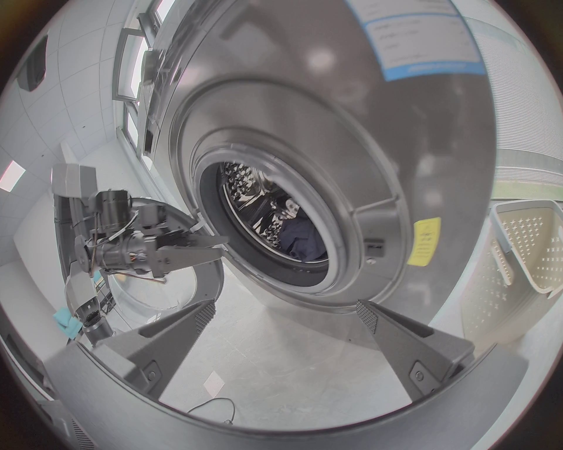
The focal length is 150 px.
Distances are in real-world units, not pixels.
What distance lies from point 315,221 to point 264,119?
109 millimetres

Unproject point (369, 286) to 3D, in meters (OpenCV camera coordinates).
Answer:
(0.116, 0.083, 0.176)

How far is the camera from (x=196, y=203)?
0.331 metres

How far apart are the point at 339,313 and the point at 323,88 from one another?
0.346 m

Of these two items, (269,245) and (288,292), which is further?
(269,245)

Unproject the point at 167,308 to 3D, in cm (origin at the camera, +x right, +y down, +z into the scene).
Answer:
(-40.2, 29.6, 41.1)

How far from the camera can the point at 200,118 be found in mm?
147

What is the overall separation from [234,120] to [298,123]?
72 mm

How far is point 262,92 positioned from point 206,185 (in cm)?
22.3

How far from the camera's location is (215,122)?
14.4 cm

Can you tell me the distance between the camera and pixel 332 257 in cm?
17.9

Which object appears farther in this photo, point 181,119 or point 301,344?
point 301,344

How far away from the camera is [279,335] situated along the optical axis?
20.75 inches

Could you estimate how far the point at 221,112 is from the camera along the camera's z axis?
0.420 ft

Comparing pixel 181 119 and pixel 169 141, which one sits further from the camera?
pixel 169 141

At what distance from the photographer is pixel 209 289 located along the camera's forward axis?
1.381 feet

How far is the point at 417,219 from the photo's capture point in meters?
0.090

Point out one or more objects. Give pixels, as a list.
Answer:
- thin dark cable (207, 402)
- tiled wall (64, 77)
- window (132, 77)
